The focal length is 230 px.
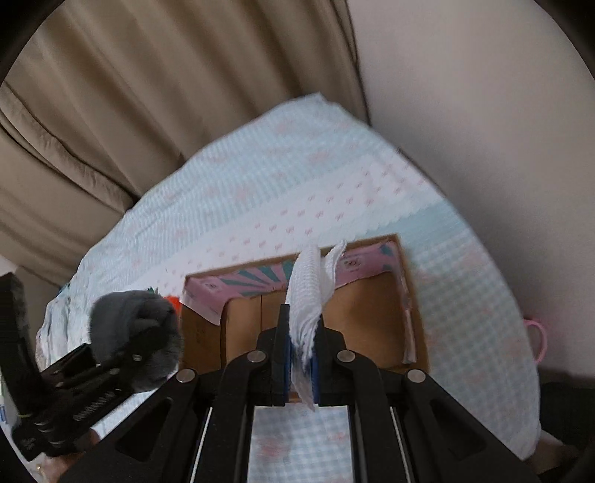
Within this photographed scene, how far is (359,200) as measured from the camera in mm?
401

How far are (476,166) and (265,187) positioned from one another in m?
0.479

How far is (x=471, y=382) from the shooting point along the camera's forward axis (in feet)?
0.681

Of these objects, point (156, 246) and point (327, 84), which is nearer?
point (156, 246)

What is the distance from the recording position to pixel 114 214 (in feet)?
2.513

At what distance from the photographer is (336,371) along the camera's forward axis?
0.071m

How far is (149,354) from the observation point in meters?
0.110

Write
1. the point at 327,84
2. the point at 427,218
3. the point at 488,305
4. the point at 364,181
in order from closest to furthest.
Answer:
1. the point at 488,305
2. the point at 427,218
3. the point at 364,181
4. the point at 327,84

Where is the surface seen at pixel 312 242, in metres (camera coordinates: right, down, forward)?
(0.024, -0.019, 0.397)

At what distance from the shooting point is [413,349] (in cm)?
19.6

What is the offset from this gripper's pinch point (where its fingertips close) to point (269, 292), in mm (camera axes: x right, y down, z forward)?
(-48, 27, 238)

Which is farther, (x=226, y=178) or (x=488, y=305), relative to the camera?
(x=226, y=178)

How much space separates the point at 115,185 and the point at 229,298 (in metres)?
0.805

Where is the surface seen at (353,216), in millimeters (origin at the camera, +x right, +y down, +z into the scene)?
(96, -64, 390)

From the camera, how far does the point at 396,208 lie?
1.213 feet

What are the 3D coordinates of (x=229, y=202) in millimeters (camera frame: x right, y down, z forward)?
(-164, -121, 522)

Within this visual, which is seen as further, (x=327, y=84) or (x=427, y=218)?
(x=327, y=84)

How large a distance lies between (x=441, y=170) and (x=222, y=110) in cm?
71.6

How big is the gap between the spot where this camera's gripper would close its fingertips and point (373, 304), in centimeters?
20.7

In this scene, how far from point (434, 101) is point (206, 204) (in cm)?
61.6

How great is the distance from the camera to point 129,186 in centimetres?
77.1

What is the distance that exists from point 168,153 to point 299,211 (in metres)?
0.687

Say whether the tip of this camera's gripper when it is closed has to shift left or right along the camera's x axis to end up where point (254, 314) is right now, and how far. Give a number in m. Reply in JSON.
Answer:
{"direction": "left", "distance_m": 0.073}

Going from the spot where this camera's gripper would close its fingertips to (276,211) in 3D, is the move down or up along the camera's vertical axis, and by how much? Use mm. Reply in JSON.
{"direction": "up", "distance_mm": 122}

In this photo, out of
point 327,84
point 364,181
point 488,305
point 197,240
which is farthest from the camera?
point 327,84

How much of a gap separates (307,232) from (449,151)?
0.402 metres

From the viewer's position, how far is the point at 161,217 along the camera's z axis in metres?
0.618
